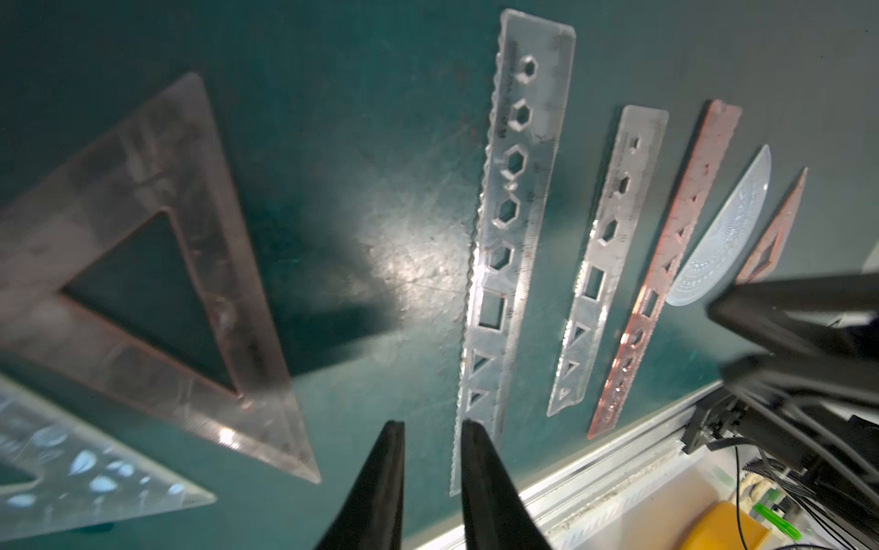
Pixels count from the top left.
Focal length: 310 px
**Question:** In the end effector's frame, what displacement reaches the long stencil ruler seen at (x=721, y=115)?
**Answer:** right 5.8 in / up 3.2 in / forward 4.4 in

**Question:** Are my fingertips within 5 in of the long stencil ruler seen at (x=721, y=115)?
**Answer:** no

